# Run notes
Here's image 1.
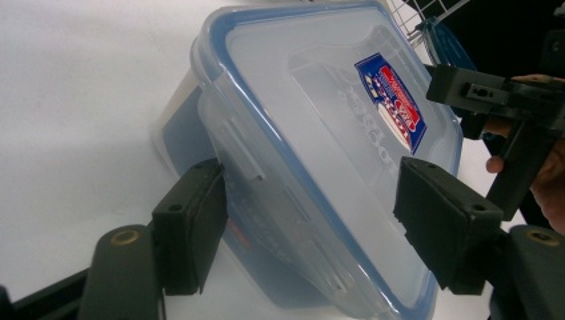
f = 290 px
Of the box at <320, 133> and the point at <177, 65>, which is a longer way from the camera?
the point at <177, 65>
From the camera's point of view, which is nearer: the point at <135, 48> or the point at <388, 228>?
the point at <388, 228>
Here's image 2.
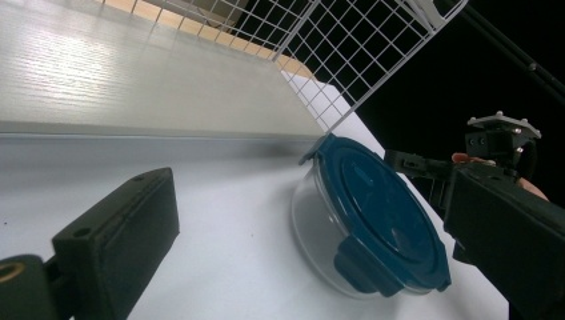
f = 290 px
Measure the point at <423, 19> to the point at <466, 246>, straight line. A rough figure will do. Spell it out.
twenty-eight centimetres
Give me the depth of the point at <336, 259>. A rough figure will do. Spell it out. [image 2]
twenty-two centimetres
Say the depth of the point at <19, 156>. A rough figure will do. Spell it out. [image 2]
fifteen centimetres
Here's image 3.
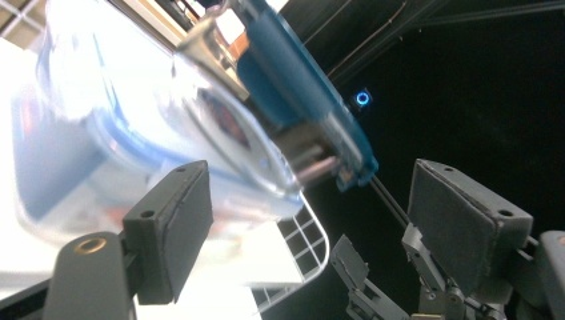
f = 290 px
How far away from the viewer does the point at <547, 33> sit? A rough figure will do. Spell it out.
one hundred nine centimetres
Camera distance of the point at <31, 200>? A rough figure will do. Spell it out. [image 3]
twelve centimetres
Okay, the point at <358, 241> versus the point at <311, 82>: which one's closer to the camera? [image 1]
the point at <358, 241>
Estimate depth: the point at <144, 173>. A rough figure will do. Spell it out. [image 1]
thirteen centimetres
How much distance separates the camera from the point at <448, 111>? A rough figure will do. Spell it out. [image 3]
one hundred twenty-one centimetres
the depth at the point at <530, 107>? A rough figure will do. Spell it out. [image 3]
one hundred seven centimetres
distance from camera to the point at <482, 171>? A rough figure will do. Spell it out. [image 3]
one hundred ten centimetres
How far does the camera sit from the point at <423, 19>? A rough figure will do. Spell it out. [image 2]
twenty-nine centimetres
